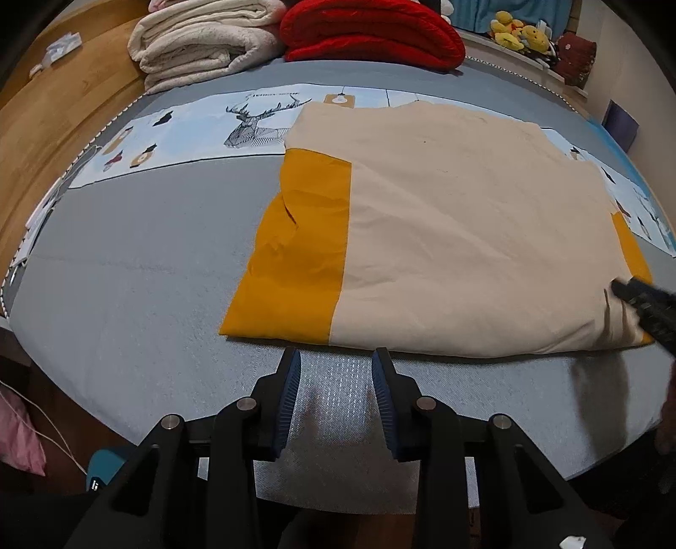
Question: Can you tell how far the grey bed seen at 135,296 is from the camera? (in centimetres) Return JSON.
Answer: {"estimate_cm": 21.7}

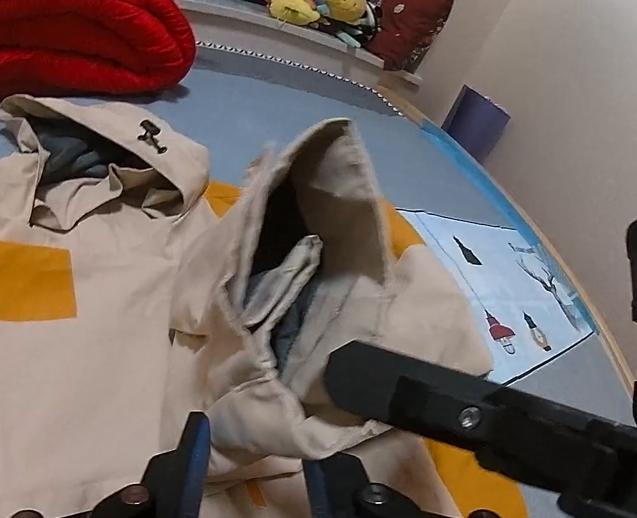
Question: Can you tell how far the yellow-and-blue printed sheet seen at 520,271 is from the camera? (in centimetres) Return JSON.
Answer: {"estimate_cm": 70.5}

